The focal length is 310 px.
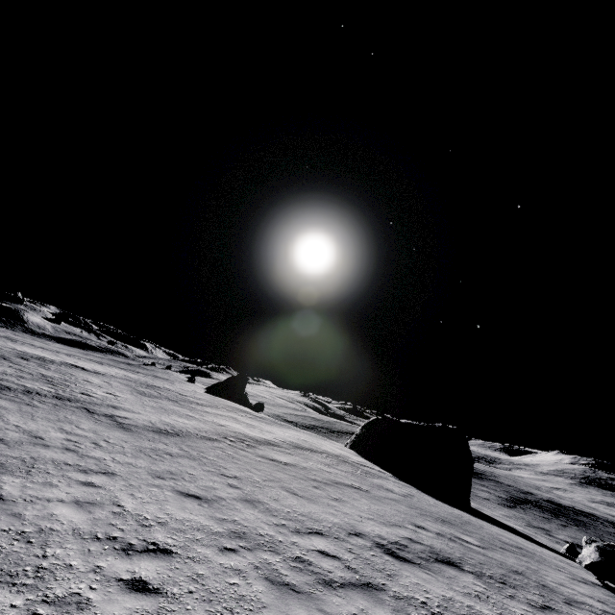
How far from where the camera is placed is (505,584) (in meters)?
8.22

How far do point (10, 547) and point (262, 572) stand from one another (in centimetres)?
395

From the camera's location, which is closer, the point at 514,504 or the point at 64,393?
the point at 64,393

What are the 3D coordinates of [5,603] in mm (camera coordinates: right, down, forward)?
(-3511, 3444, 3572)

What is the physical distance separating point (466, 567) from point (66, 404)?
62.0 ft

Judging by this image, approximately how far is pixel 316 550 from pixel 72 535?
16.0ft

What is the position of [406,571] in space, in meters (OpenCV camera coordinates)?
(2.34, 6.20, 7.22)

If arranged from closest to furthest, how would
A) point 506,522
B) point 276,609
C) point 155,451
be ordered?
point 276,609, point 155,451, point 506,522

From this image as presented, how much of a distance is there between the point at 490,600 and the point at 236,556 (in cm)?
591

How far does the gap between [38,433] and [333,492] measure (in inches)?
425

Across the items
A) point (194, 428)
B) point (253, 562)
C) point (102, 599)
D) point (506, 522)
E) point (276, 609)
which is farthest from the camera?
point (506, 522)

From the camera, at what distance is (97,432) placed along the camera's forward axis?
1230 centimetres

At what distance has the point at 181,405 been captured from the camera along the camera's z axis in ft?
88.9

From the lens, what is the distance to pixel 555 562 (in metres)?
12.1

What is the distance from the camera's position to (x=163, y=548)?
5.54m

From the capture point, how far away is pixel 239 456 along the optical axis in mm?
14320

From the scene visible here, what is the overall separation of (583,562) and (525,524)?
43.2 m

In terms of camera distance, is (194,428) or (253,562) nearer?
(253,562)

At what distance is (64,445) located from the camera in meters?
9.76

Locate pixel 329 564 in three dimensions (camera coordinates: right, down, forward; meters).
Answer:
(0.46, 5.47, 6.54)

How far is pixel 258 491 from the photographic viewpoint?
1009cm

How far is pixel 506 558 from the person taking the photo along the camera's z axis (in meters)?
10.5

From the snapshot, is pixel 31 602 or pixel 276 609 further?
pixel 276 609
